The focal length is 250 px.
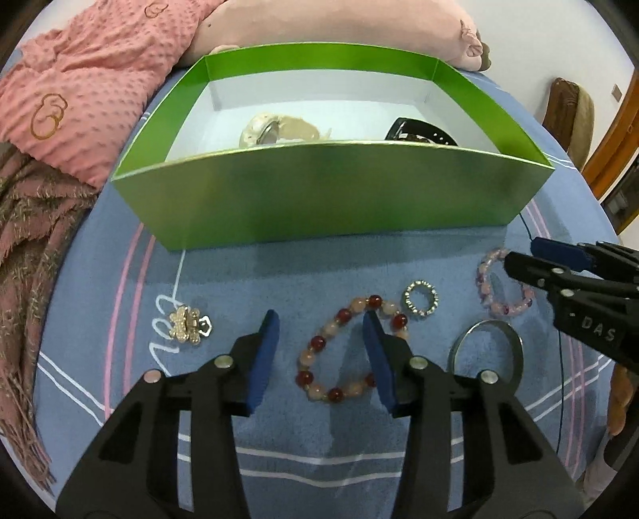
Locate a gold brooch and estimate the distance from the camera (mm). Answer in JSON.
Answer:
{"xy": [188, 323], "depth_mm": 117}

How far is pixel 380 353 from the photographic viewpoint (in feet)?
0.287

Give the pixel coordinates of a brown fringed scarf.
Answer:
(24, 256)

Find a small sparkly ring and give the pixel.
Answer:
(421, 304)

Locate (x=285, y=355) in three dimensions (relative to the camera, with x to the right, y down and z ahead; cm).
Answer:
(-1.8, 5.3, 12.1)

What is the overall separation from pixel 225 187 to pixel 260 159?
24 mm

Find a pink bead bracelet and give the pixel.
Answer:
[503,288]

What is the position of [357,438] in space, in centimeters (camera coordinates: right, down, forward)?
(1.9, 9.5, 9.9)

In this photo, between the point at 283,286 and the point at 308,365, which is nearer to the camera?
the point at 308,365

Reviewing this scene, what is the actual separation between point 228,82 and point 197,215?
200 mm

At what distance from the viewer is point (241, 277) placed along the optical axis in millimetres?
142

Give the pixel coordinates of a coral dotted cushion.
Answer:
(80, 75)

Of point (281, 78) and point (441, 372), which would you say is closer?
point (441, 372)

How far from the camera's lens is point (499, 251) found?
0.155 metres

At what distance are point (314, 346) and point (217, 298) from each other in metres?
0.063

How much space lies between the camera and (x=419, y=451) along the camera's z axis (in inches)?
1.57

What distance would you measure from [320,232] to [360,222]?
25 millimetres

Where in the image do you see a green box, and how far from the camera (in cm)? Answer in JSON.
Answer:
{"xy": [331, 207], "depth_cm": 13.0}

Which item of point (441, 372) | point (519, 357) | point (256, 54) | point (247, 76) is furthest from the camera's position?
point (247, 76)

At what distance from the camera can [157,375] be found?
0.062 meters

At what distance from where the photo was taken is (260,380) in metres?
0.078

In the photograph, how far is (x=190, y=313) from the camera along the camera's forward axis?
4.74 inches

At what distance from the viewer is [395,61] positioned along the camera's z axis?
0.210 meters
